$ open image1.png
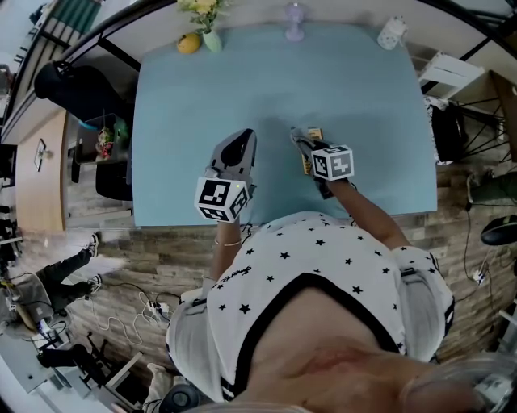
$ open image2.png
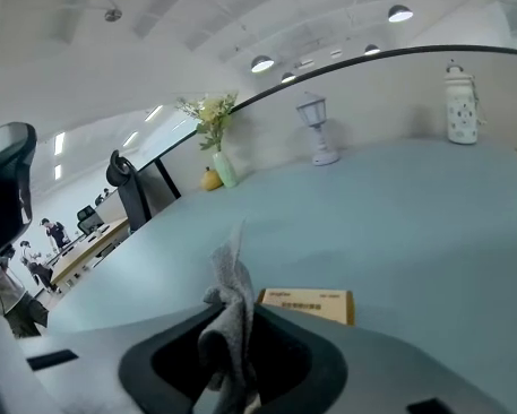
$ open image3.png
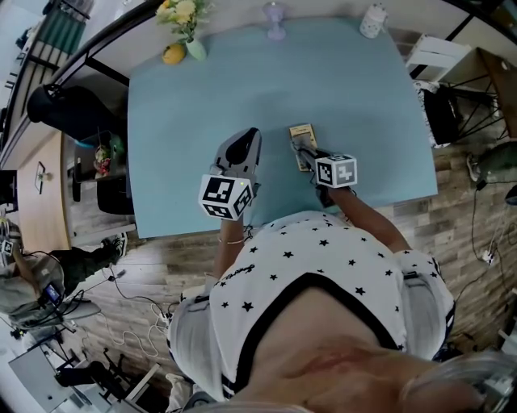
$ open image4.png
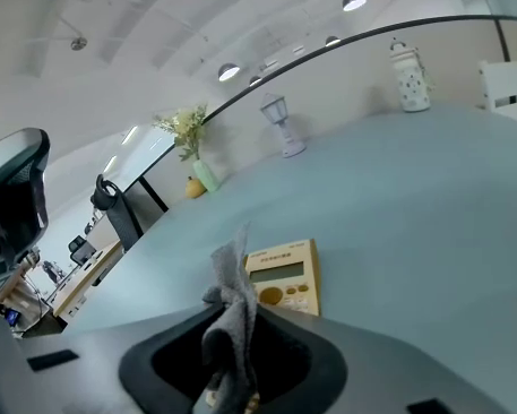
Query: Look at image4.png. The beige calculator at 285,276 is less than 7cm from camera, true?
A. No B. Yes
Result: A
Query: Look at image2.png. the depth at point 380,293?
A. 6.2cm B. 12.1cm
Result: B
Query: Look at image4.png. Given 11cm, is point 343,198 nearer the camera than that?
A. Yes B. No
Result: B
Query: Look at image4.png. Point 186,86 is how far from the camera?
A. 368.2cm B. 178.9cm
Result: A
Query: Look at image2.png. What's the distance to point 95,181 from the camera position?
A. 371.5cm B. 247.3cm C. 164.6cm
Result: A
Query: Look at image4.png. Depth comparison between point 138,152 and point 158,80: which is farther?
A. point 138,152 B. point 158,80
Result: A
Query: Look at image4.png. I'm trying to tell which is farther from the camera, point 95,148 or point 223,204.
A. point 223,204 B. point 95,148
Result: B
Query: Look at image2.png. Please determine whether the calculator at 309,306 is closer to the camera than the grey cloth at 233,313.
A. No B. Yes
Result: A
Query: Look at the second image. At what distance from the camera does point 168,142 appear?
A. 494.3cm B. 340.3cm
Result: A
